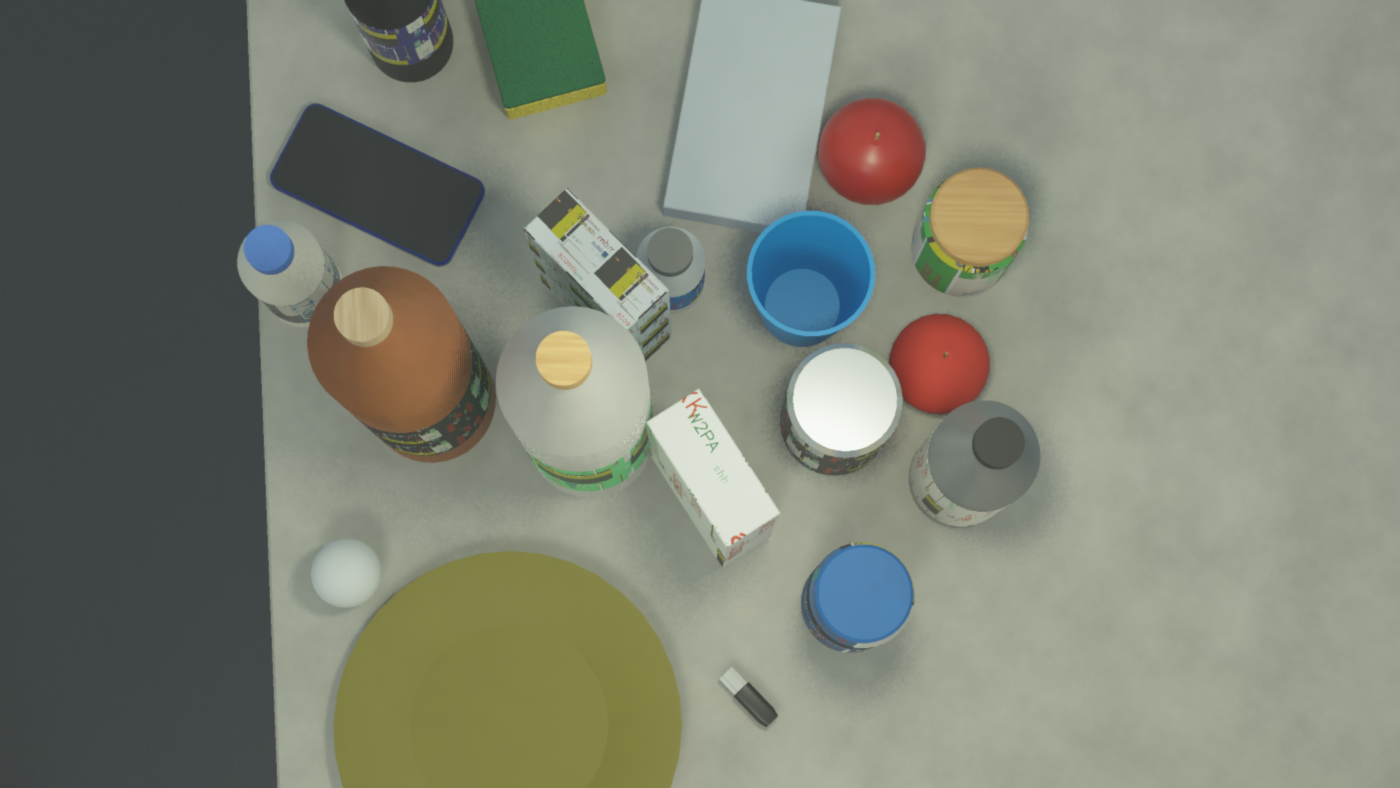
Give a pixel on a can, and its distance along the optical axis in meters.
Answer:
[840,408], 1.324 meters

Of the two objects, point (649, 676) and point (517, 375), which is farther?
point (649, 676)

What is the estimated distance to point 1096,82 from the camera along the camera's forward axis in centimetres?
147.2

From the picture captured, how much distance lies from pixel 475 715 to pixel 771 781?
20.4cm

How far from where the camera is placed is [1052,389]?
1.44 m

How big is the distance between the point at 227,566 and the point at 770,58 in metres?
1.07

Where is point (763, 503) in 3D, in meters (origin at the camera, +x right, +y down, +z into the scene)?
(0.038, 0.066, 1.249)

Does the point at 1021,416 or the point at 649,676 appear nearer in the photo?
the point at 1021,416

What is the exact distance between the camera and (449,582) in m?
1.40

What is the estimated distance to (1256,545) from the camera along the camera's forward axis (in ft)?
4.67

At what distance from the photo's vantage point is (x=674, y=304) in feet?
4.63

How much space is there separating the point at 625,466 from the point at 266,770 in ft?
3.46

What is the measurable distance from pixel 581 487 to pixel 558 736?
0.17 m

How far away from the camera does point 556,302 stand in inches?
56.94

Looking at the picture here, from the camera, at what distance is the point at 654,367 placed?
1440 mm

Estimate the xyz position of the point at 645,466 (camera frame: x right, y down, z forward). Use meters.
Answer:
(-0.037, 0.050, 1.426)

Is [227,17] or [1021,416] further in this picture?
[227,17]

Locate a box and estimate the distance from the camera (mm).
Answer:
(751, 112), 1439 mm

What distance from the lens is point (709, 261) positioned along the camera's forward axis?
4.760ft
